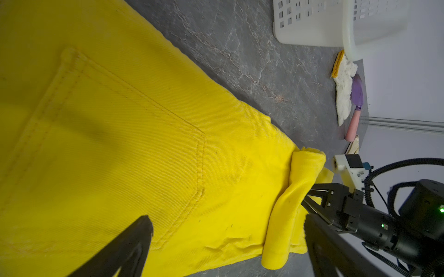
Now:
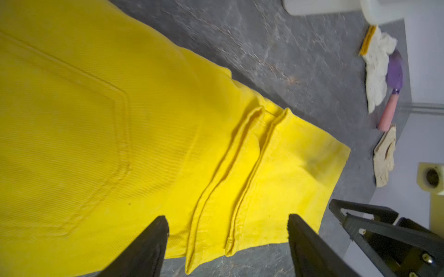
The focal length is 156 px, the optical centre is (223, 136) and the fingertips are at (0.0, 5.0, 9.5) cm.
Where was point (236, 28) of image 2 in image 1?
[235, 52]
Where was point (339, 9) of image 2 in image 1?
[323, 44]
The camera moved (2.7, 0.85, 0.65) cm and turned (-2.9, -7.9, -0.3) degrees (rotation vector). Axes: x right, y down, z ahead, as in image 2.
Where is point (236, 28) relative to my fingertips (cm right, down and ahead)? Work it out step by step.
In image 1: (235, 52)
Lens distortion: small
With the camera's turn undone = (235, 52) rotated by (2.9, 7.9, 0.3) degrees = (258, 40)
Disparity in x = 258 − 236 = 22 px
Pixels from centre = 258 − 223 = 35 px
Depth = (focal length × move right − pixels from centre × move ahead) ÷ disparity = (156 × 2.7 − 35 × 0.65) ÷ 22 = (421.2 − 22.75) ÷ 22 = 398.45 ÷ 22 = 18.1 cm
Right of the camera ≈ 1.6 cm
Down from the camera ≈ -11.8 cm
From the fingertips = (right, down, depth) − fingertips = (1.6, -11.8, 18.1) − (0.0, 5.0, 9.5) = (1.6, -16.8, 8.6) cm
Between the fingers? no
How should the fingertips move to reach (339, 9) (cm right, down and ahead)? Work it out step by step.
In image 1: (323, 44)
Lens distortion: small
With the camera's turn undone = (323, 44) rotated by (2.9, 7.9, 0.3) degrees = (361, 23)
Disparity in x = 361 − 339 = 22 px
Pixels from centre = 361 − 223 = 138 px
Depth = (focal length × move right − pixels from centre × move ahead) ÷ disparity = (156 × 2.7 − 138 × 0.65) ÷ 22 = (421.2 − 89.7) ÷ 22 = 331.5 ÷ 22 = 15.1 cm
Right of the camera ≈ 11.4 cm
Down from the camera ≈ -11.6 cm
From the fingertips = (right, down, depth) − fingertips = (11.4, -11.6, 15.1) − (0.0, 5.0, 9.5) = (11.4, -16.6, 5.6) cm
Between the fingers? no
